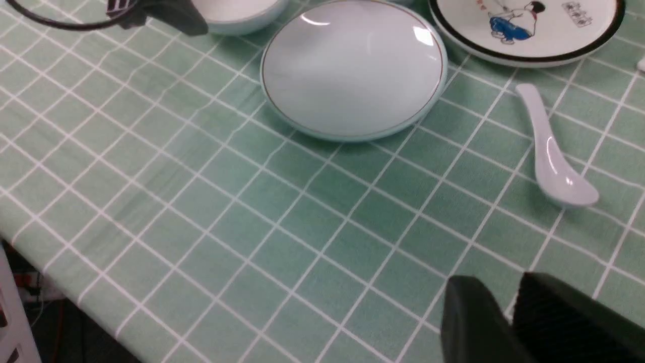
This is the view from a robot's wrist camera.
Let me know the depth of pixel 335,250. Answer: 38.6 centimeters
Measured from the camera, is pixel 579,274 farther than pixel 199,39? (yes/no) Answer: no
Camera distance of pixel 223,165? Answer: 43.5 centimeters
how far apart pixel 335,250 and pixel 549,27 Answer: 32.2 centimeters
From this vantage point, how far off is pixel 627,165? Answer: 40.0 centimeters
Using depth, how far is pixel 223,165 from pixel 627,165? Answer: 36.2 centimeters
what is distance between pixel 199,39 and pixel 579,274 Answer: 44.3 centimeters
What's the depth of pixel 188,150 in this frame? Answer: 44.5 centimeters
